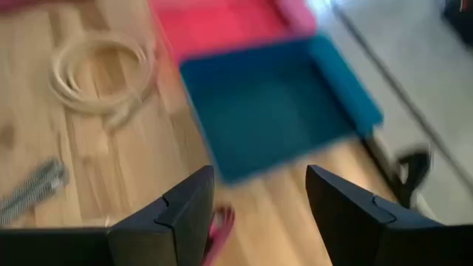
To center on the blue bin at (279,100), the arm must translate right.
